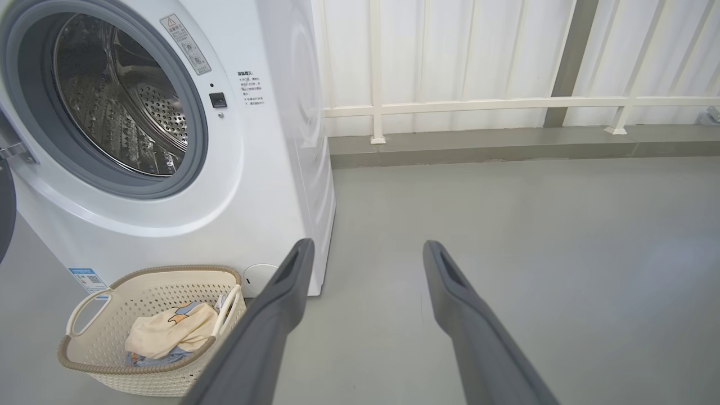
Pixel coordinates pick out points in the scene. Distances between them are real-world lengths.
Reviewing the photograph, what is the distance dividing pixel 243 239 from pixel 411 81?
100.2cm

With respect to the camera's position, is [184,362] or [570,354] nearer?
[184,362]

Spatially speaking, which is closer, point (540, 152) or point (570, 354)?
point (570, 354)

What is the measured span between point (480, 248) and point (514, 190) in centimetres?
37.5

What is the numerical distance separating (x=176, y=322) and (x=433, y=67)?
1.216 meters

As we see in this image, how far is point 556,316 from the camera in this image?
556 millimetres

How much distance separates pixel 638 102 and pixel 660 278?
2.938 ft

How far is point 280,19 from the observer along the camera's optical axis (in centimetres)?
41.9

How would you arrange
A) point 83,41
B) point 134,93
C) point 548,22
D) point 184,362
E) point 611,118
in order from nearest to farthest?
point 184,362 → point 83,41 → point 134,93 → point 548,22 → point 611,118

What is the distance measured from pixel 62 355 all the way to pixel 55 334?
0.993 feet

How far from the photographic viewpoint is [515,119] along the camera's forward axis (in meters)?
1.329

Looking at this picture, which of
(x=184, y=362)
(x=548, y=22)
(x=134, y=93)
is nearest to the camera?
(x=184, y=362)

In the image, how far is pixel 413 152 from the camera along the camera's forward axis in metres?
1.232

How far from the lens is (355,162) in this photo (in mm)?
1224

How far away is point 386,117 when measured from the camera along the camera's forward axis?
1.357 meters

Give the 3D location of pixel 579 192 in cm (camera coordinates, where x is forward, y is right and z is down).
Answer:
(94.6, 76.5, -2.5)

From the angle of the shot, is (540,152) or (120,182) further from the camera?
(540,152)

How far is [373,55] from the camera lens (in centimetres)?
106.6

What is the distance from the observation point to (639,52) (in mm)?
1047

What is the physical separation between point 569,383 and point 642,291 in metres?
0.328

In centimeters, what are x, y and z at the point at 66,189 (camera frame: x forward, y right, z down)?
(49.4, -54.5, -1.7)

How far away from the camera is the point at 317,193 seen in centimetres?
64.5

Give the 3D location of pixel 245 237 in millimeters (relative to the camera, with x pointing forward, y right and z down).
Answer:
(529, -215, 73)
